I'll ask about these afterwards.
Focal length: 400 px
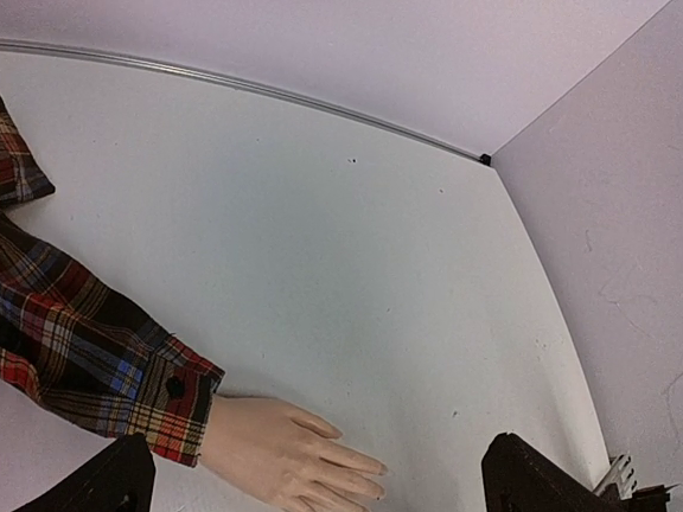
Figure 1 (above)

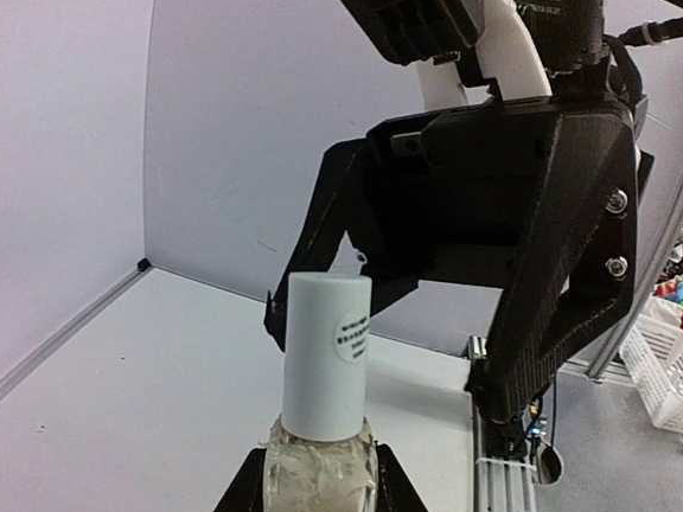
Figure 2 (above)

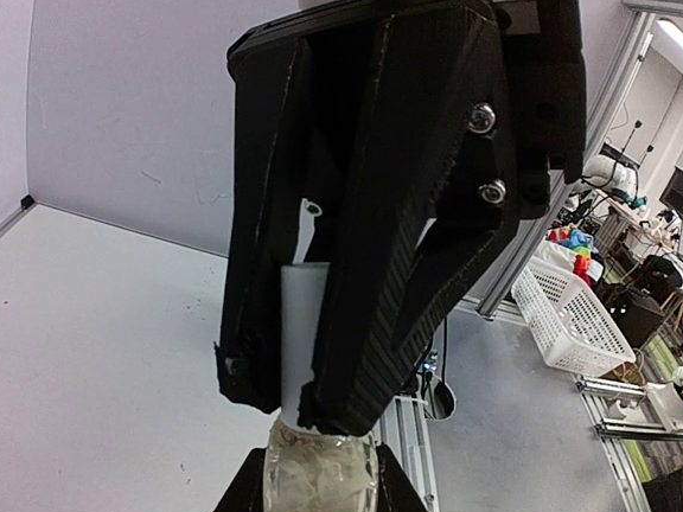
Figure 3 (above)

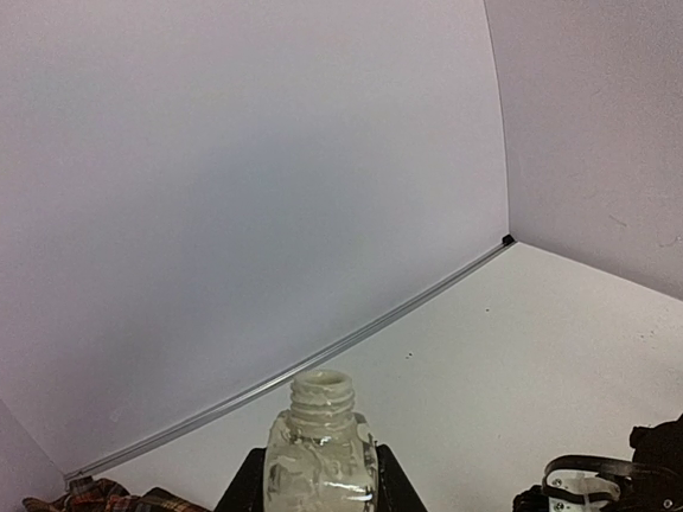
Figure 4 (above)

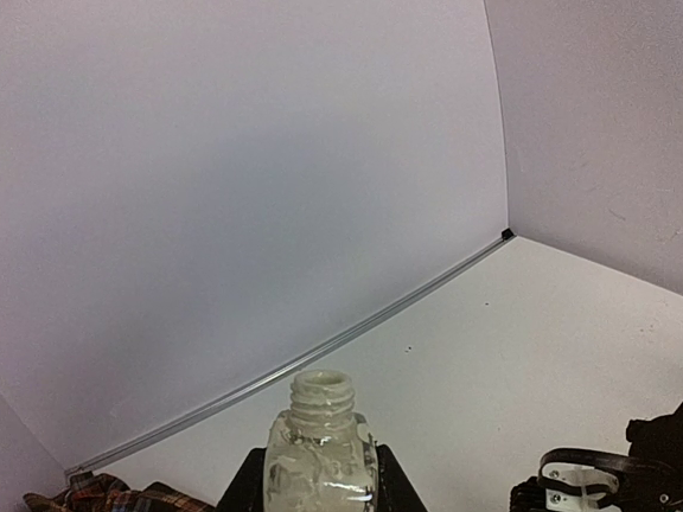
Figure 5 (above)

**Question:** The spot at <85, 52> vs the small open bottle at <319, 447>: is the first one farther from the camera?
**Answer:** Yes

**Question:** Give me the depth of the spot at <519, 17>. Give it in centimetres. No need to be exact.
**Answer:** 71

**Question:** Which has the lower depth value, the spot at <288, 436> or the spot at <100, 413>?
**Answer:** spot at <288, 436>

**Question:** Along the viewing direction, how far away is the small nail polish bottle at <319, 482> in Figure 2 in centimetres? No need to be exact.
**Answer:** 6

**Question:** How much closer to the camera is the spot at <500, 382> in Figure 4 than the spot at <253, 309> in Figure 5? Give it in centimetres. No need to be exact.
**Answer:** 9

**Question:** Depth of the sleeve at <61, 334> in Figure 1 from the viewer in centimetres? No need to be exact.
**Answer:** 22

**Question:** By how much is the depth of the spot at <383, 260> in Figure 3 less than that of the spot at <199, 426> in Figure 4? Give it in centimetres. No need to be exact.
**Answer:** 57

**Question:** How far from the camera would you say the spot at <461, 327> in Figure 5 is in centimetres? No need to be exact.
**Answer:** 71

